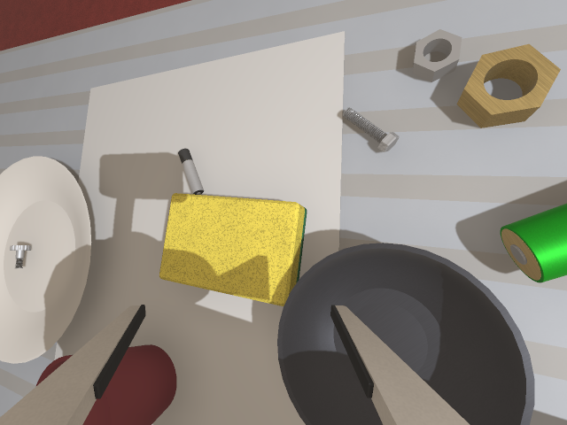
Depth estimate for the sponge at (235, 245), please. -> 21.7 cm
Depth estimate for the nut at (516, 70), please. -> 19.7 cm
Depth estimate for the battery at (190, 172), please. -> 25.7 cm
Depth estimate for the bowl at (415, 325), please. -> 19.7 cm
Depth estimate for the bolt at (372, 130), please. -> 21.8 cm
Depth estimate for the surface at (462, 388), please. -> 17.9 cm
